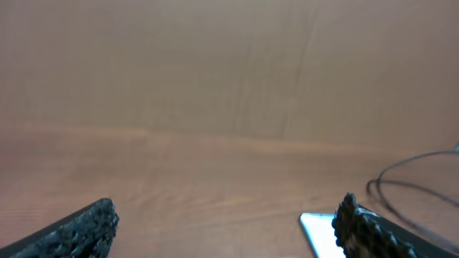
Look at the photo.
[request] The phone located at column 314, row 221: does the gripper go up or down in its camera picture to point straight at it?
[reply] down
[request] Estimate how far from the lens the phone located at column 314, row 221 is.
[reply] 0.38 m
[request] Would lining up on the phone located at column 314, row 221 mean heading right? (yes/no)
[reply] yes
